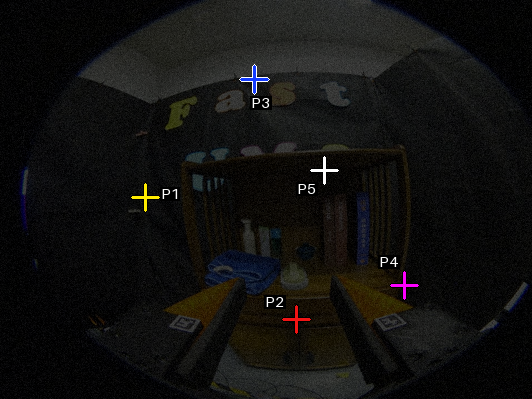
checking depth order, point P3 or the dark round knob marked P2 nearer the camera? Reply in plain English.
the dark round knob marked P2

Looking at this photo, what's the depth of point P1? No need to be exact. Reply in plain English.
Close to 1183 millimetres.

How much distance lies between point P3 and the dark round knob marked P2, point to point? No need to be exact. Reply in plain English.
I'd say 1680 millimetres.

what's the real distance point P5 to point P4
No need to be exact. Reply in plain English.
Roughly 963 millimetres in a straight line.

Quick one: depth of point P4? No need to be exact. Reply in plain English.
Its depth is about 745 millimetres.

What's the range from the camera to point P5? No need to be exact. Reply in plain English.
Point P5 sits about 678 millimetres away.

